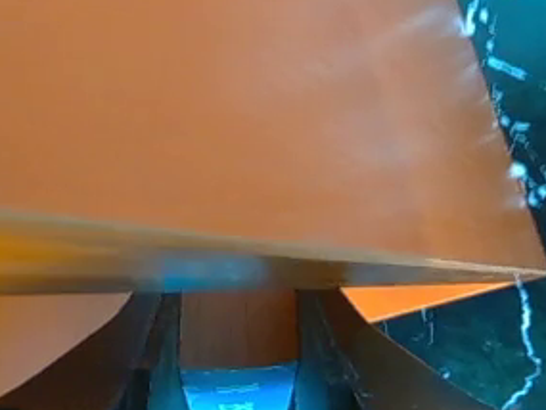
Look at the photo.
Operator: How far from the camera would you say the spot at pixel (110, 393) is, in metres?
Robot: About 0.083 metres
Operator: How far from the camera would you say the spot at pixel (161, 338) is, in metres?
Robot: About 0.105 metres
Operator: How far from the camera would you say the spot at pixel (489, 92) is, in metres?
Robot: About 0.318 metres
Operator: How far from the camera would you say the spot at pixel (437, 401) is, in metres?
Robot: About 0.082 metres
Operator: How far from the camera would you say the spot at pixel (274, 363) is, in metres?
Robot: About 0.127 metres
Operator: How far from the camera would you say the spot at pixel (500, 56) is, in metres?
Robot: About 0.318 metres
